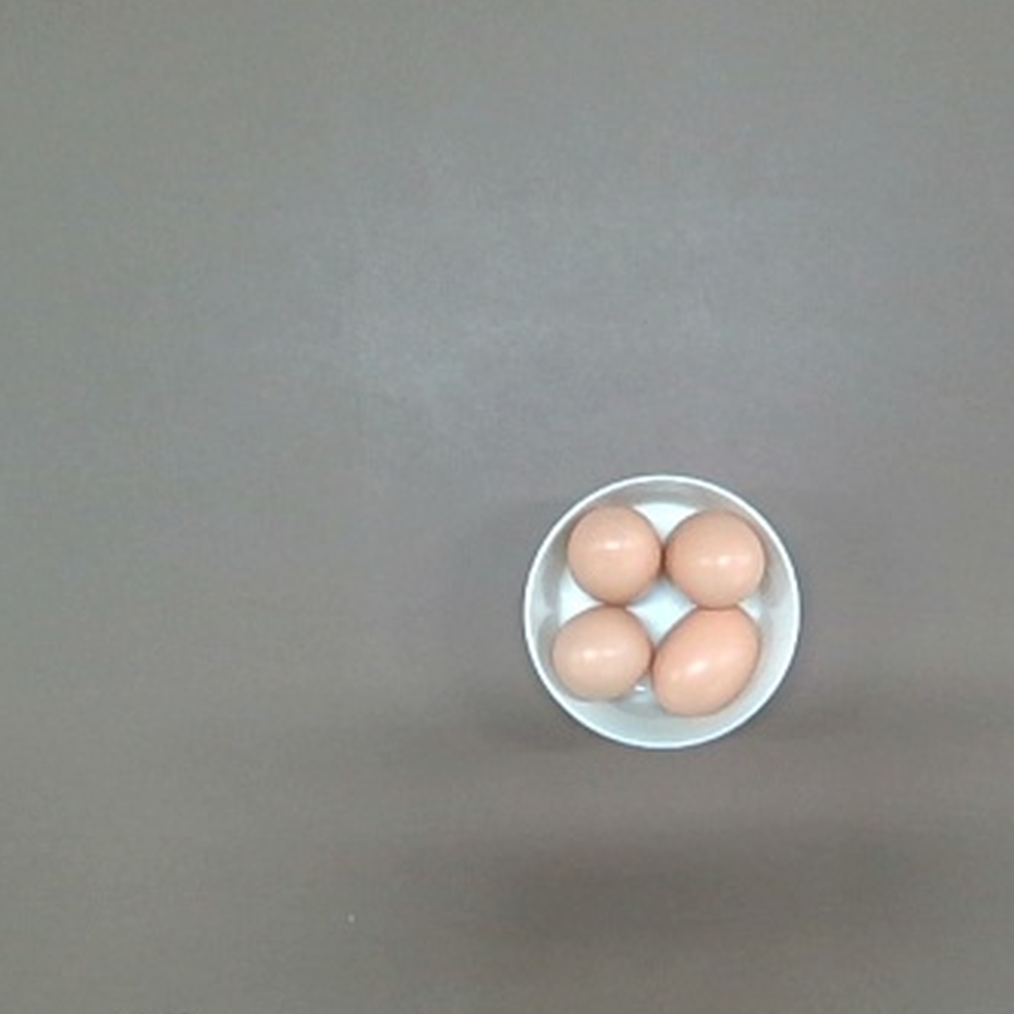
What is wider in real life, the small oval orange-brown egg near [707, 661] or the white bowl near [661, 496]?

The white bowl.

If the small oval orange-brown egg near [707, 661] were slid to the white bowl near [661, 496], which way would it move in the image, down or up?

Up.

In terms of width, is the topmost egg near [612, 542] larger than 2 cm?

Yes.

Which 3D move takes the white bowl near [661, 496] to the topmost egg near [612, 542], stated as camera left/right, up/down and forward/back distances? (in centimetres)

2.2 cm left / 2.3 cm down / 3.0 cm back.

